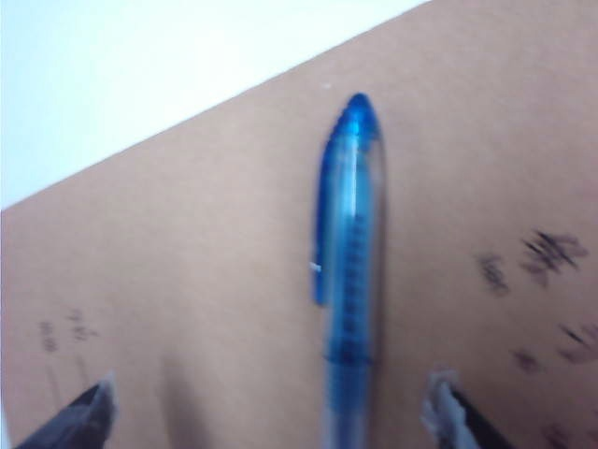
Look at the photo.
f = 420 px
- the pen seen at (350, 282) alignment move from the gripper axis: right 21mm, up 9mm
- the notebook seen at (188, 282) fingertip range: 52mm
- forward reach from the fingertips to the pen seen at (350, 282): 27mm
